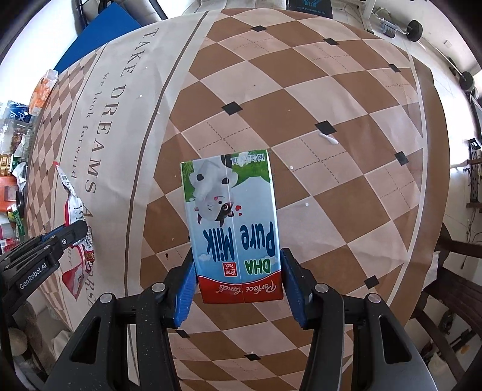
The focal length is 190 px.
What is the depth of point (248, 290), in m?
0.096
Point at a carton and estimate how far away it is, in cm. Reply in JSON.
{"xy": [228, 190], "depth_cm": 9.5}
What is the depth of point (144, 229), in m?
0.180
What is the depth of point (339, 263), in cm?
14.4
